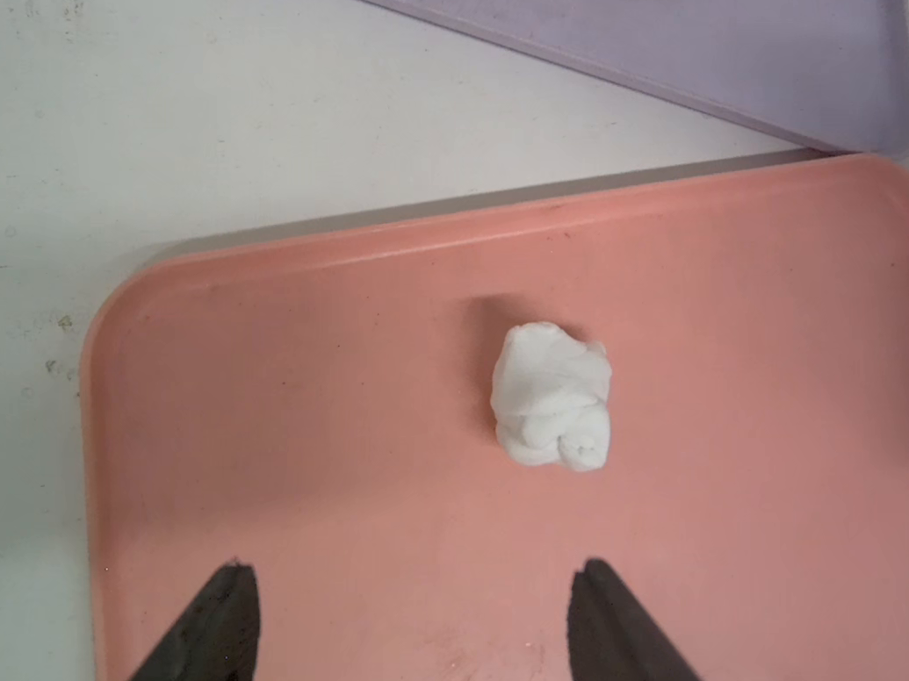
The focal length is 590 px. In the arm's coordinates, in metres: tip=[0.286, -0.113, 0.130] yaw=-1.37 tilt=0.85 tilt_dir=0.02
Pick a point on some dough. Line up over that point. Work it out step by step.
Dough: at (551, 405)
Where the gripper would land: (347, 537)
Offset right in the image ≈ 0.065 m
Offset up in the image ≈ 0.040 m
Image right, in the arm's axes = (cos(yaw), sin(yaw)) = (cos(-1.37), sin(-1.37)) = (0.199, -0.980)
Image up, in the arm's axes = (-sin(yaw), cos(yaw)) = (0.980, 0.199)
Move = offset right × image right + offset up × image up = 0.065 × (0.199, -0.980) + 0.040 × (0.980, 0.199) = (0.052, -0.056) m
New position = tip + move = (0.286, -0.113) + (0.052, -0.056) = (0.338, -0.169) m
Length of the move = √(0.052² + (-0.056)²) = 0.076 m
Lined up before moving (within 0.02 m)? 0.076 ≥ 0.02, so no
